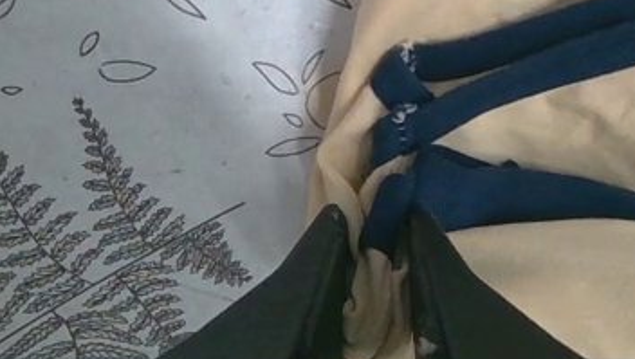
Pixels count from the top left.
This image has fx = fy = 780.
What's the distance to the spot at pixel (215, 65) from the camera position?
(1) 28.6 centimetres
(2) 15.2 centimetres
2
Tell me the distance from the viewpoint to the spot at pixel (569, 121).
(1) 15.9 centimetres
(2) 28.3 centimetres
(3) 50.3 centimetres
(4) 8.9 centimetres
1
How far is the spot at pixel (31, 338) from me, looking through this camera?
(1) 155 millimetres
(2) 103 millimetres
1
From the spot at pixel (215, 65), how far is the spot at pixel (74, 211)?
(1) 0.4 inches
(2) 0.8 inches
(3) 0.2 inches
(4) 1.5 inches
4
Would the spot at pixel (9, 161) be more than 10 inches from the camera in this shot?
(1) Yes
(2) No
2
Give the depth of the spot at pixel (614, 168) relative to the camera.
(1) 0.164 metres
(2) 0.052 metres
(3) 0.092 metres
1
